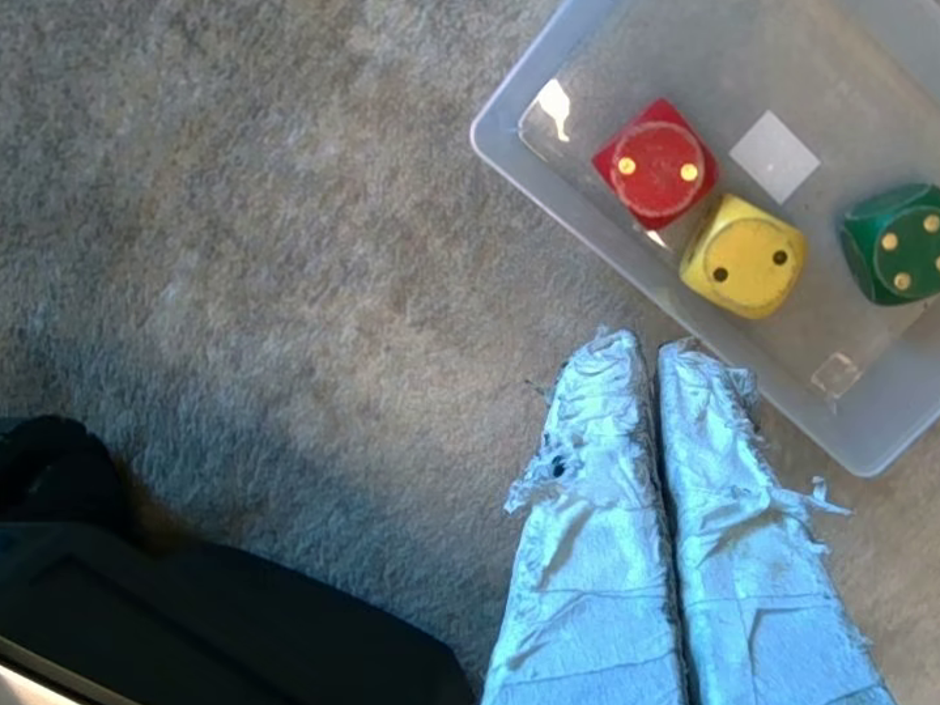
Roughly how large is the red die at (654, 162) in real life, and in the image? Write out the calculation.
Real span ≈ 4.9 cm
Endpoints: (625, 126), (691, 207)
Span in the image = √((691 − 625)² + (207 − 126)²) = 104 px
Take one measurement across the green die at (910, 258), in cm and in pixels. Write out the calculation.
Real span ≈ 5.6 cm
Endpoints: (888, 191), (924, 299)
Span in the image = √((924 − 888)² + (299 − 191)²) = 114 px
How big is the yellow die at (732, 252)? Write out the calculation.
Real span ≈ 5.3 cm
Endpoints: (698, 233), (792, 287)
Span in the image = √((792 − 698)² + (287 − 233)²) = 108 px
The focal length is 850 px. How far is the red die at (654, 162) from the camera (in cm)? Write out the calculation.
Distance = focal length × real span ÷ span in the image = 850 × 4.9 ÷ 104 = 40.0 cm
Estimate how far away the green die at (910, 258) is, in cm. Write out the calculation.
Distance = focal length × real span ÷ span in the image = 850 × 5.6 ÷ 114 = 41.8 cm
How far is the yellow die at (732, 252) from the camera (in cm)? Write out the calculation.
Distance = focal length × real span ÷ span in the image = 850 × 5.3 ÷ 108 = 41.7 cm
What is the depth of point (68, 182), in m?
0.460
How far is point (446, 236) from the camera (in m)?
0.466
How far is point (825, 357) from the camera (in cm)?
48.6
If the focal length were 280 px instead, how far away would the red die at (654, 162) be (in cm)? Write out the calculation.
Distance = focal length × real span ÷ span in the image = 280 × 4.9 ÷ 104 = 13.2 cm
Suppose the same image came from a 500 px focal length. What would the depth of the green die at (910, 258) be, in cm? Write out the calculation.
Distance = focal length × real span ÷ span in the image = 500 × 5.6 ÷ 114 = 24.6 cm
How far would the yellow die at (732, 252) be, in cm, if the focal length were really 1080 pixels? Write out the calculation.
Distance = focal length × real span ÷ span in the image = 1080 × 5.3 ÷ 108 = 53.0 cm
